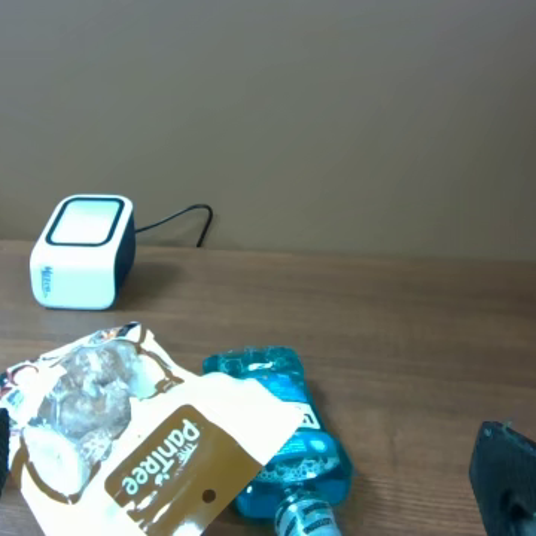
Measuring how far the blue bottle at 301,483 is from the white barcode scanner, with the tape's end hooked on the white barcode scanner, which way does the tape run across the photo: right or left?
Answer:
Right
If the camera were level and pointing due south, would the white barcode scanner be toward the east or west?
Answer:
East
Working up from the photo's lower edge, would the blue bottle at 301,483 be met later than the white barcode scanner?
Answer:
No
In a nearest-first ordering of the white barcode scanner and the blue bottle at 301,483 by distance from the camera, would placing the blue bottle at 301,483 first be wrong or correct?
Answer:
Correct
